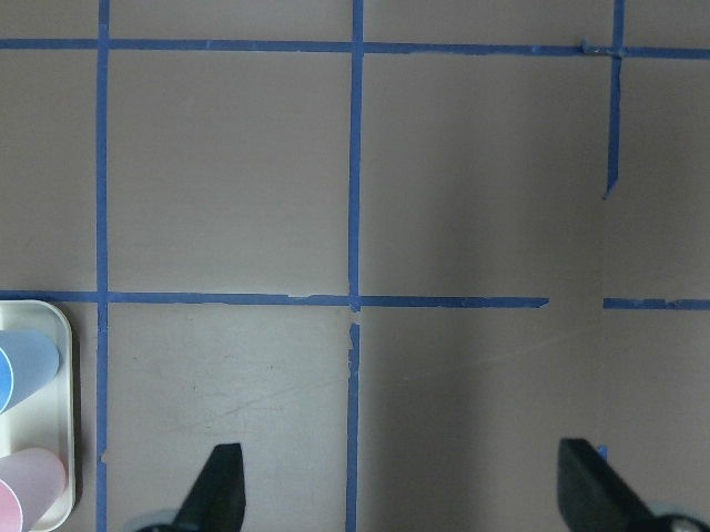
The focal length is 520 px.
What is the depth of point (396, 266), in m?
0.490
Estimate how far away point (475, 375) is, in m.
0.495
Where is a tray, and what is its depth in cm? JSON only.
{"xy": [40, 421], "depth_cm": 48.9}
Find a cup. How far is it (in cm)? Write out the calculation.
Pixel: (28, 354)
Endpoints: (29, 330), (29, 396)
Apparent size = 396 - 330 = 66 px
Actual size ≈ 5.9 cm
Depth = focal length * actual size / apparent size = 520 * 5.9 / 66 = 46.5 cm
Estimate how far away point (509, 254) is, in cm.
49.0
